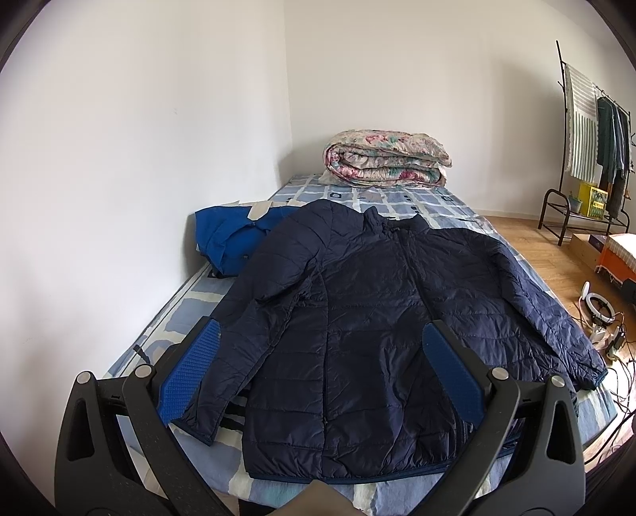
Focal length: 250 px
> what is distance of the folded floral quilt near x=385, y=158 to the camera
[cm] Use a full sentence.
Along the camera's viewing axis, the folded floral quilt near x=385, y=158 is 120.2 centimetres out.
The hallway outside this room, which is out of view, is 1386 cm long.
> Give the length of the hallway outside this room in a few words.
1386 cm long
> Can you tell how far the spot at x=427, y=131 is from the camera, in cm? Use a full sentence.
The camera's distance to the spot at x=427, y=131 comes out to 154.1 centimetres.
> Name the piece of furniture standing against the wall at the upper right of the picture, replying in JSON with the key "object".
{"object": "clothes rack"}
> How much distance separates the camera from the bed near x=382, y=199, in cm? Use a full sentence.
By my estimate, the bed near x=382, y=199 is 107.7 centimetres from the camera.
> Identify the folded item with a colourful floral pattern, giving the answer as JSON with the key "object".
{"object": "quilt"}
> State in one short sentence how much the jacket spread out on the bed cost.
I can't tell the jacket's price from the photo.
